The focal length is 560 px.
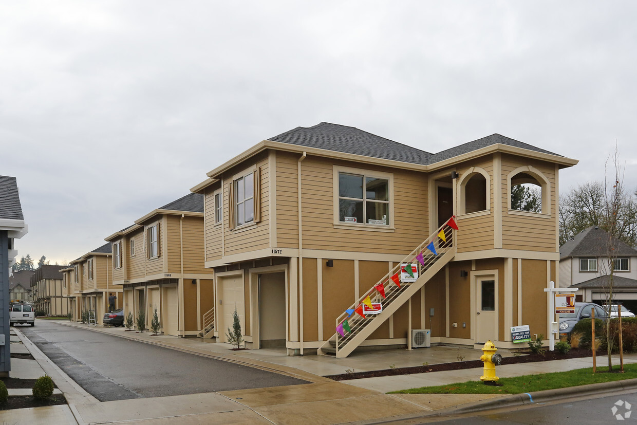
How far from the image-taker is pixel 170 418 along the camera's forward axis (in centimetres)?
834

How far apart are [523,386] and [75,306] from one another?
5334cm

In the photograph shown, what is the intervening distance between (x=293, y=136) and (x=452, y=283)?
696 centimetres

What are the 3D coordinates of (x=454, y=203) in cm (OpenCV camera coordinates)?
(435, -28, 1783)

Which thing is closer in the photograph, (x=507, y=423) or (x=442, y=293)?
(x=507, y=423)

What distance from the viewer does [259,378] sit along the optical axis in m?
12.0

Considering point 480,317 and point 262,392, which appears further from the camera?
point 480,317

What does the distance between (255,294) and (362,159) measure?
5568 millimetres

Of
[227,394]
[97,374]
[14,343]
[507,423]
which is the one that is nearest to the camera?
[507,423]

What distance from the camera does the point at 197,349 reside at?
18.9 m

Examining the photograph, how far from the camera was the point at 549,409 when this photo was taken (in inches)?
364

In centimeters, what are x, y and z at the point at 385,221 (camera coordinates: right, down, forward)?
(214, 28, 1792)

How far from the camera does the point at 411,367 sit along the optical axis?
1321 cm

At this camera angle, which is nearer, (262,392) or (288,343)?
(262,392)

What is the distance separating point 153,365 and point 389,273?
277 inches

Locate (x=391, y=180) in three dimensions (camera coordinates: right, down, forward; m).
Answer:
(2.37, -1.05, 18.02)

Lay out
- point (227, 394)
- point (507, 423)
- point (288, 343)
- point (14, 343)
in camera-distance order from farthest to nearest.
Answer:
1. point (14, 343)
2. point (288, 343)
3. point (227, 394)
4. point (507, 423)

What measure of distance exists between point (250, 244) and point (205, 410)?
834cm

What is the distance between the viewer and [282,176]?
52.4 ft

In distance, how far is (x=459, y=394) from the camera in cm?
985

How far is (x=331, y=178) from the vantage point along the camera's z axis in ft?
55.6

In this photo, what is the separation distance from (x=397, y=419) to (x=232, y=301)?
1221 cm

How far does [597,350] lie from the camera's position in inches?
642
